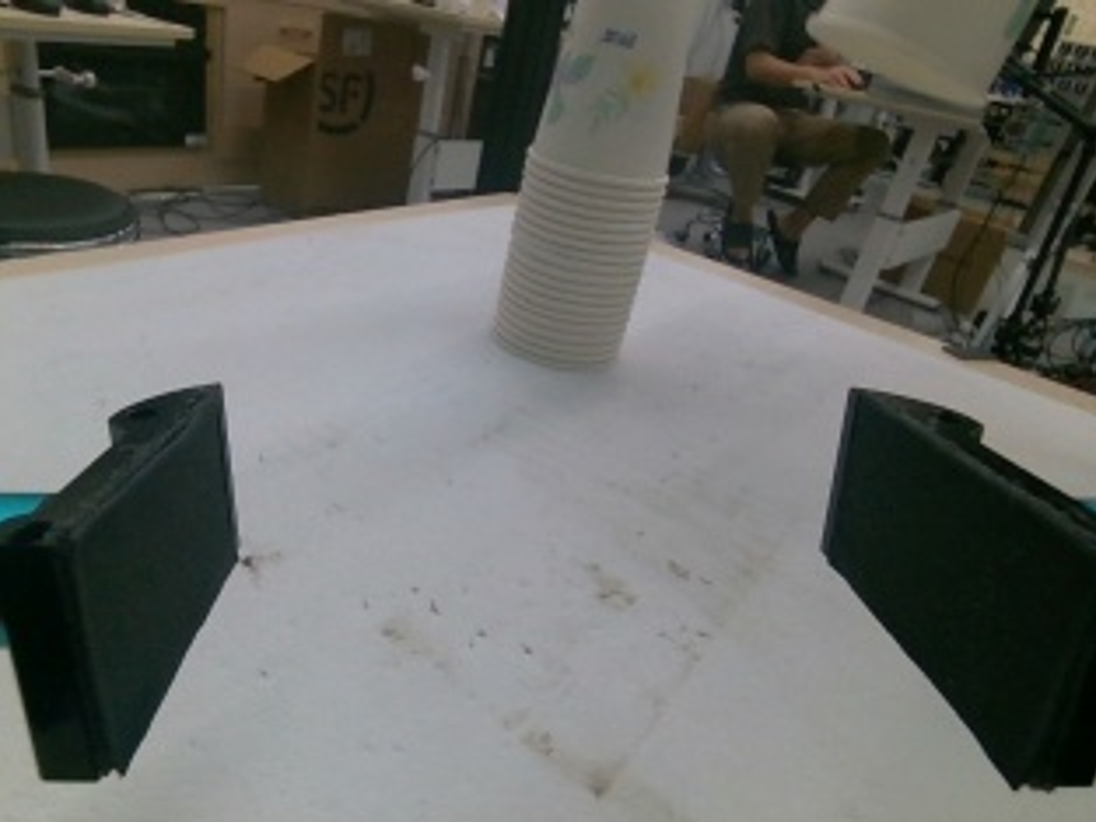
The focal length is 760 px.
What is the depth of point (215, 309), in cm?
39.4
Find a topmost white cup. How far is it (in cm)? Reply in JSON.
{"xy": [607, 113], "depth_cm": 34.6}
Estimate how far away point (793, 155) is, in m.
2.839
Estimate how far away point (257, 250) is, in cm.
48.1
